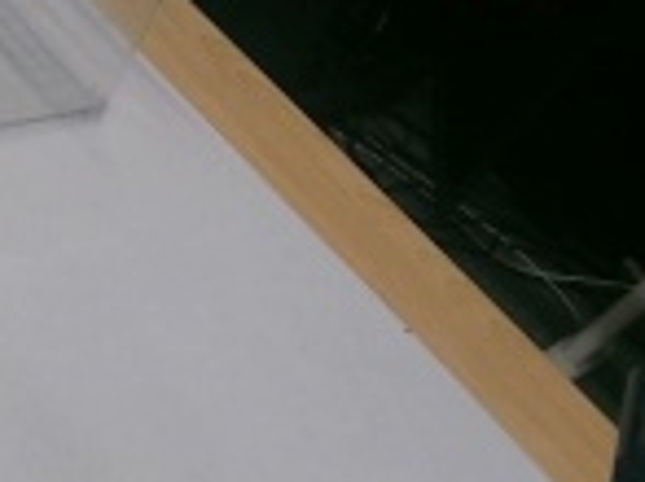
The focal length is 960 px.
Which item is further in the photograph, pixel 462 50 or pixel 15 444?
pixel 462 50

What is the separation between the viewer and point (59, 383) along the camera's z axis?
0.282m

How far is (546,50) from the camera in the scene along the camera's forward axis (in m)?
1.665

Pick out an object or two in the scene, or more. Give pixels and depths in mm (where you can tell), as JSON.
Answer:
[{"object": "wooden strip", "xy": [348, 234]}, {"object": "bin", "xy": [63, 37], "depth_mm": 332}]

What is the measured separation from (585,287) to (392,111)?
0.522 m

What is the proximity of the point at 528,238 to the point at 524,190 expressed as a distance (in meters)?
0.100

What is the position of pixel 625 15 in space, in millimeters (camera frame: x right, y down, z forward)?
(419, -318, 1538)

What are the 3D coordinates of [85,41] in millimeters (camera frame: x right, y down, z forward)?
(-86, -72, 344)

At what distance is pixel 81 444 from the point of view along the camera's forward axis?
271 mm

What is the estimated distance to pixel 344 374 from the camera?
14.09 inches

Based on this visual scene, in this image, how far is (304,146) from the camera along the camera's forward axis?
49.4 cm

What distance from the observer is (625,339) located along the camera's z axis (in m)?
1.721

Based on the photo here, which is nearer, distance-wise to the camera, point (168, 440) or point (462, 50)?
point (168, 440)

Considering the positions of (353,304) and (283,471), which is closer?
(283,471)

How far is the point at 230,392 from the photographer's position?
12.61 inches

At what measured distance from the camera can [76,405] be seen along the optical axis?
280mm

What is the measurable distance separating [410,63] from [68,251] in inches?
69.38

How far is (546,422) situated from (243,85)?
22.2 centimetres
